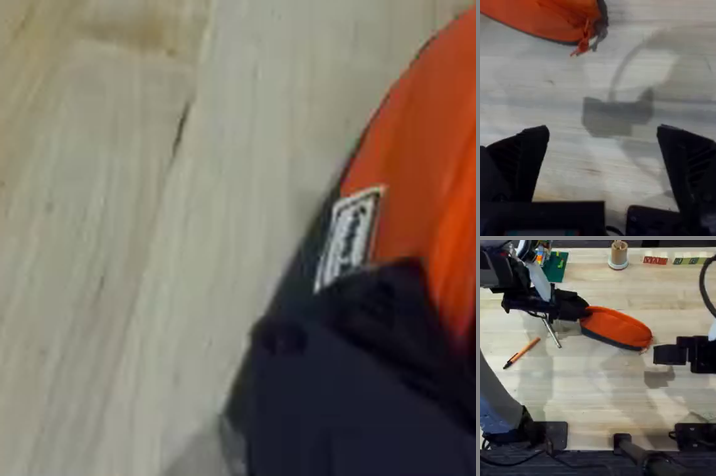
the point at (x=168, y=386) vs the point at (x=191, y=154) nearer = point at (x=168, y=386)
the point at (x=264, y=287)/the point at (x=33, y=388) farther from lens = point at (x=264, y=287)
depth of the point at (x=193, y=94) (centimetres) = 32.6
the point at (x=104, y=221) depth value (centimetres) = 28.5
